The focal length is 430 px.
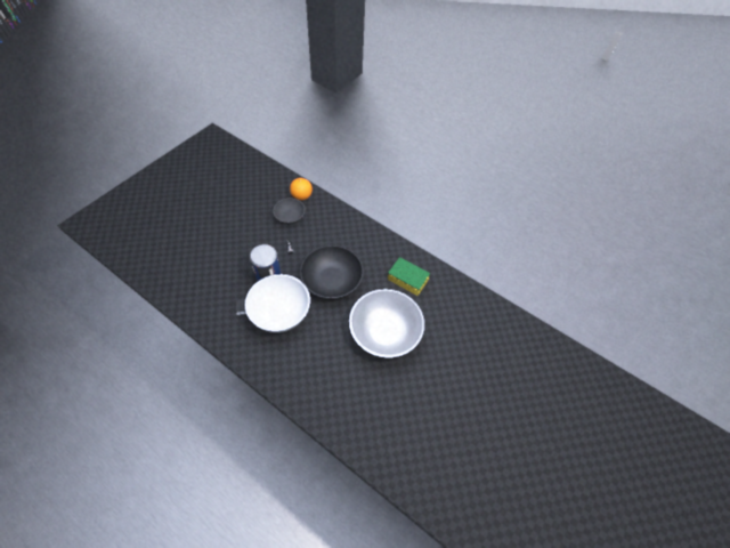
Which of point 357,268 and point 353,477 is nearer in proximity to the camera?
point 357,268

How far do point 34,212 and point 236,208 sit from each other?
5.059 ft

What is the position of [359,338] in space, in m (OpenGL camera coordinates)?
(-0.014, -0.174, -1.160)

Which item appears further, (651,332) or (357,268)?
(651,332)

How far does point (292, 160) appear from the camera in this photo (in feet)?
8.307

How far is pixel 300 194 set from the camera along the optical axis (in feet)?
4.603

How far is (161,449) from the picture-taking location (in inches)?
65.12

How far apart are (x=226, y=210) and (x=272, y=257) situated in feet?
1.118

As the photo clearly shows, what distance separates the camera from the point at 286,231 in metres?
1.375

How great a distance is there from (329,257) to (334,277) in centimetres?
7.0

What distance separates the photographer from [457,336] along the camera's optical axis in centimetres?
120.1

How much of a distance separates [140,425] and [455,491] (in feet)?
4.283

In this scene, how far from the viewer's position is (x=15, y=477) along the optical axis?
5.187 feet

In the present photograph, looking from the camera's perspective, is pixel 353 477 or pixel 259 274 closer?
pixel 259 274

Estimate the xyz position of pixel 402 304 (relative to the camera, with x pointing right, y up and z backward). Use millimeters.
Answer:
(104, -85, -1213)

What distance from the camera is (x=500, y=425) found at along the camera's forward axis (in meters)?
1.074

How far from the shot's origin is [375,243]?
1363mm
